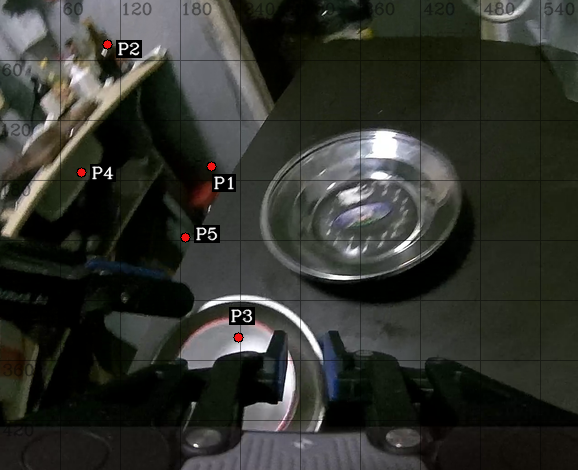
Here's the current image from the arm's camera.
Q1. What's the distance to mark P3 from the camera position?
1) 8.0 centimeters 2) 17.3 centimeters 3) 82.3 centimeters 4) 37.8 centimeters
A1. 2) 17.3 centimeters

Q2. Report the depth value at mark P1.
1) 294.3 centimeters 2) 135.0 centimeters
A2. 2) 135.0 centimeters

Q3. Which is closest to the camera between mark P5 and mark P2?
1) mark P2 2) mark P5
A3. 1) mark P2

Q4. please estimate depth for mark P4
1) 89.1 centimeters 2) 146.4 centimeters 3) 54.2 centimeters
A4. 1) 89.1 centimeters

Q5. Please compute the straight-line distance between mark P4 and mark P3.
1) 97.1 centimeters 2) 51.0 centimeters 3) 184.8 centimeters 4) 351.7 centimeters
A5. 1) 97.1 centimeters

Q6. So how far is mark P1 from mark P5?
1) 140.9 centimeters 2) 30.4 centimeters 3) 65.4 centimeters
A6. 2) 30.4 centimeters

